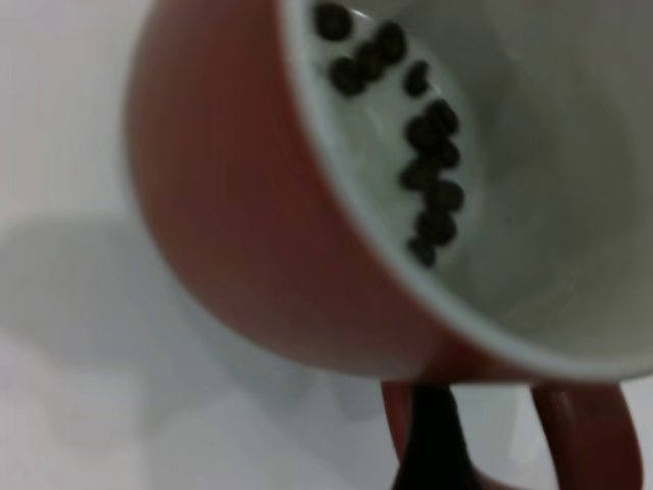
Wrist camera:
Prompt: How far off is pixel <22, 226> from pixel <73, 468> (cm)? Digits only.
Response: 5.5

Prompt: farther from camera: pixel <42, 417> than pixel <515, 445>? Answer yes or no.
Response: No.

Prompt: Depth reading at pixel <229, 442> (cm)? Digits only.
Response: 15.6

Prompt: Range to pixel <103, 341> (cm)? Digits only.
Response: 14.4

